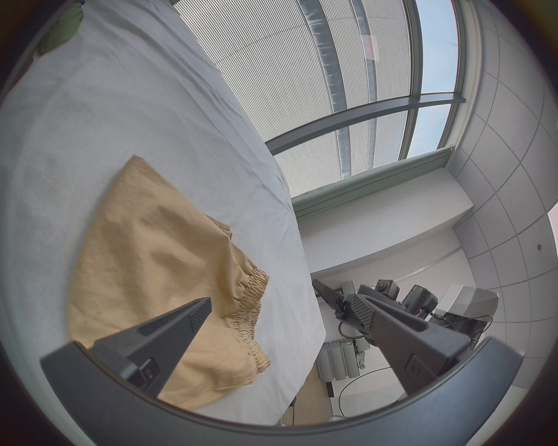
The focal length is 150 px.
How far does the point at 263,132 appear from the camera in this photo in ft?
3.972

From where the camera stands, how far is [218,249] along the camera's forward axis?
19.2 cm

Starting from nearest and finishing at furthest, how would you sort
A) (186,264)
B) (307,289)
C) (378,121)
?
(186,264)
(307,289)
(378,121)

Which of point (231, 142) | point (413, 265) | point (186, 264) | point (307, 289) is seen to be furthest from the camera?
point (413, 265)

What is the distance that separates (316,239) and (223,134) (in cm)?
176.1

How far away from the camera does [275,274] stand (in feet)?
1.465

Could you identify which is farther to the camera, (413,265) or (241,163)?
(413,265)

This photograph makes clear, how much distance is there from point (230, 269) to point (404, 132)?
224.2cm

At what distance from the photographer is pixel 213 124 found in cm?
37.9

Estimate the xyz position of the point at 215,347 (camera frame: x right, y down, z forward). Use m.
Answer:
(-0.066, 0.129, 0.120)

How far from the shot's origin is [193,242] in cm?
15.7

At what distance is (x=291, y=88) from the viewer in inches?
35.76

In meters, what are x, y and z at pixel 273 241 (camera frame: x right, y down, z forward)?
(-0.020, 0.066, 0.541)

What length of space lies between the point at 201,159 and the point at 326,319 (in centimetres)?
267.5

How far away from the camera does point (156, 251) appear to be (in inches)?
4.20

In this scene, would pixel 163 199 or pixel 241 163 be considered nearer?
pixel 163 199

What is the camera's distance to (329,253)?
6.103ft

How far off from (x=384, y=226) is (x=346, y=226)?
51.2 cm

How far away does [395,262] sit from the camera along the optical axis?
2.039 metres

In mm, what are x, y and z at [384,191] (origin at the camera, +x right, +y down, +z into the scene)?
(1496, -456, 1838)

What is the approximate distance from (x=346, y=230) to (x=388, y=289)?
1818 mm

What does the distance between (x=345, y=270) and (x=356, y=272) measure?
0.219 meters

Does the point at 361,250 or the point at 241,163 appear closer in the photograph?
the point at 241,163
